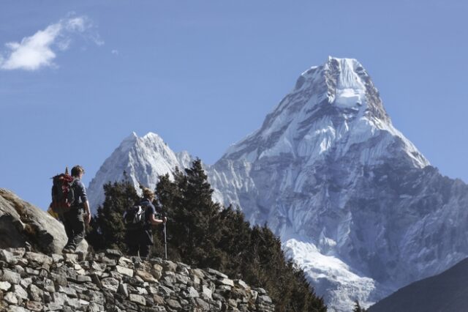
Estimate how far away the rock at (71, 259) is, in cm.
2350.0
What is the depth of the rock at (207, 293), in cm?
2656.2
